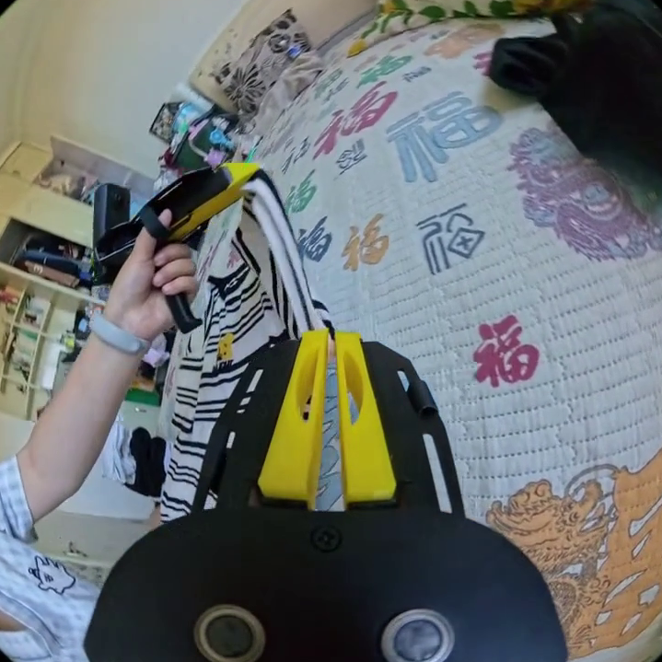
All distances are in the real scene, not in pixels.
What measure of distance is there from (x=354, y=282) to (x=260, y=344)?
0.189 m

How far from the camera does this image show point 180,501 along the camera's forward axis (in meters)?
0.474

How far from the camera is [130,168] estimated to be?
1817 mm

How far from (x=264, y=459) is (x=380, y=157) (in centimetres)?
39.3

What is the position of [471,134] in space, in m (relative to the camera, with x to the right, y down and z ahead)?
(0.163, -0.227, 0.224)

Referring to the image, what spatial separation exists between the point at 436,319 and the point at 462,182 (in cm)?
14.9

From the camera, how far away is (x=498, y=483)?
0.444 ft

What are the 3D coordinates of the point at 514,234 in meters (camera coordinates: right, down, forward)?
(0.151, -0.081, 0.175)

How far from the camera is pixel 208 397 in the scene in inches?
19.31

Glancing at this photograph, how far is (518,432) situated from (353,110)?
2.066 ft

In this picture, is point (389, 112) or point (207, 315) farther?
point (207, 315)

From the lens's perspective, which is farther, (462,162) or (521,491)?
(462,162)

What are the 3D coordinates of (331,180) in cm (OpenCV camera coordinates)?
(0.1, -25.4, 39.5)

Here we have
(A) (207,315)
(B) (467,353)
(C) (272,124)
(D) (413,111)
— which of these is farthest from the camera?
(C) (272,124)

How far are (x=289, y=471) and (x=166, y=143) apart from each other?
281.1 centimetres

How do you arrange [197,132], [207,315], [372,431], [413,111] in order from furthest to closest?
[197,132]
[207,315]
[413,111]
[372,431]

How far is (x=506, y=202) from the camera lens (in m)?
0.184

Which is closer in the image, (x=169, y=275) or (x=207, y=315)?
(x=169, y=275)

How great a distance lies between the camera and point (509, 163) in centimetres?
18.7

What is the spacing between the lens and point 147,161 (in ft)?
5.945

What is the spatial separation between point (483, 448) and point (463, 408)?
33 mm

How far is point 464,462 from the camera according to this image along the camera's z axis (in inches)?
6.20

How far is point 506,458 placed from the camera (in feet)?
0.453
